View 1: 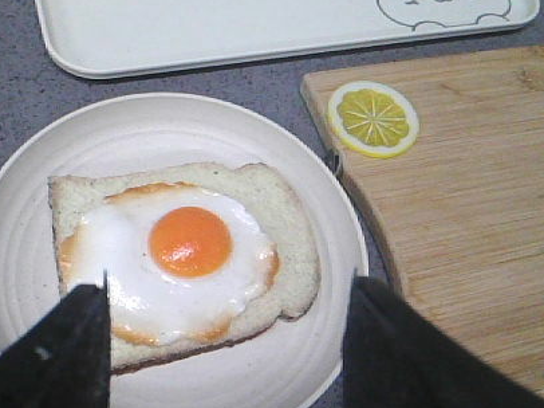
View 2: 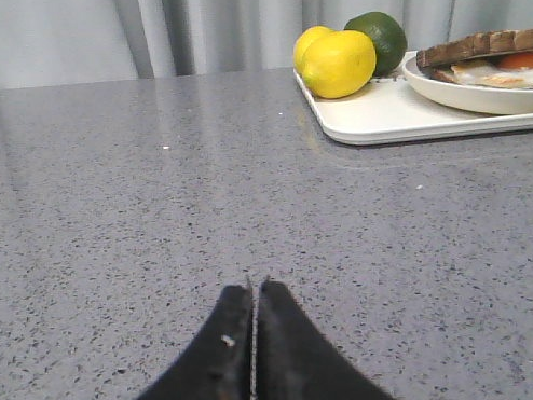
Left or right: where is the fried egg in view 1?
left

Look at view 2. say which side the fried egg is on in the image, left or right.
right

